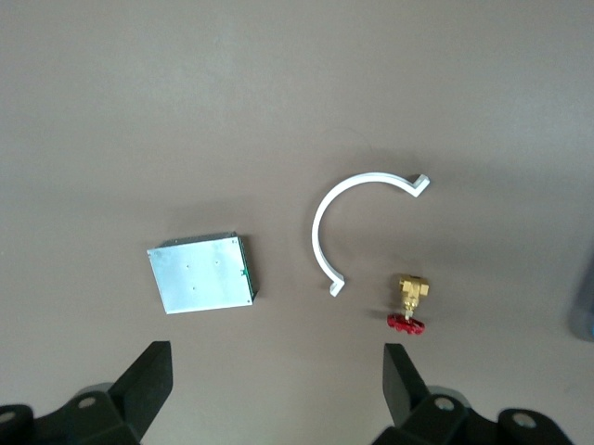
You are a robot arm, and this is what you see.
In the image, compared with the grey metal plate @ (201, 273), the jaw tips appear lower.
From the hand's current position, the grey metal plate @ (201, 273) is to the left.
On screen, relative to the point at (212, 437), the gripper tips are higher.
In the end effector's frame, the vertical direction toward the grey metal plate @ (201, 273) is down.
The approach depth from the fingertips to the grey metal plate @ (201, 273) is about 32 cm.
